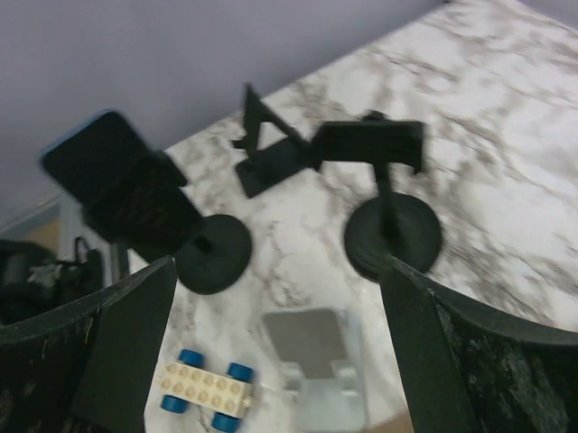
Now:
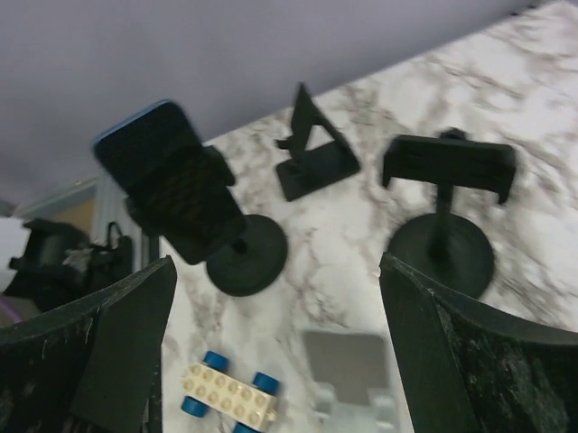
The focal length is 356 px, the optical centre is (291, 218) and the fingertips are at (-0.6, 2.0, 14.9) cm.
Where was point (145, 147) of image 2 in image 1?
[94, 157]
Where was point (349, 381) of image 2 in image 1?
[312, 356]
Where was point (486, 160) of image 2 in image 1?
[396, 135]
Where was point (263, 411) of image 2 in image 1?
[238, 398]
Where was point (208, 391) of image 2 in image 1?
[185, 387]
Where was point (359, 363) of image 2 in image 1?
[318, 337]
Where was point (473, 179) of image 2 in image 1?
[390, 155]
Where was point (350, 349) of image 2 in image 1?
[308, 326]
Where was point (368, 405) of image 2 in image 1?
[333, 377]
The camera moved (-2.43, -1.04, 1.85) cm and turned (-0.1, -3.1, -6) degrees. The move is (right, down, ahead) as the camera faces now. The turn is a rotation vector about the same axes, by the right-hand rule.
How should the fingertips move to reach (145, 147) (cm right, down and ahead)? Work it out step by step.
In image 1: (94, 157)
Lens distortion: small, but the shift is too small to rely on once the turn is undone
Depth ≈ 25.7 cm
Right of the camera = (x - centre x) · depth / focal length = (145 - 291) · 25.7 / 356 = -10.5 cm
Down from the camera = (y - centre y) · depth / focal length = (147 - 218) · 25.7 / 356 = -5.1 cm
Offset = (right, down, depth) - fingertips = (-10.5, -5.1, 25.7) - (-0.6, 2.0, 14.9) = (-9.9, -7.1, 10.8) cm
Between the fingers? no
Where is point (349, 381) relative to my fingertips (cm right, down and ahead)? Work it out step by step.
In image 1: (312, 356)
Lens distortion: small
Corrected for the turn = (312, 356) rotated by (0.1, 3.1, 6) degrees = (317, 358)
Disparity in x = 317 - 349 = -32 px
Pixels from centre = 317 - 291 = 26 px
Depth = (focal length · move right - pixels from centre · move ahead) / disparity = (356 · (-2.43) - 26 · 1.85) / (-32) = (-865.08 - 48.1) / (-32) = -913.18 / (-32) = 28.5 cm
Right of the camera ≈ 4.7 cm
Down from the camera ≈ 13.2 cm
Offset = (right, down, depth) - fingertips = (4.7, 13.2, 28.5) - (-0.6, 2.0, 14.9) = (5.3, 11.2, 13.6) cm
Between the fingers? no
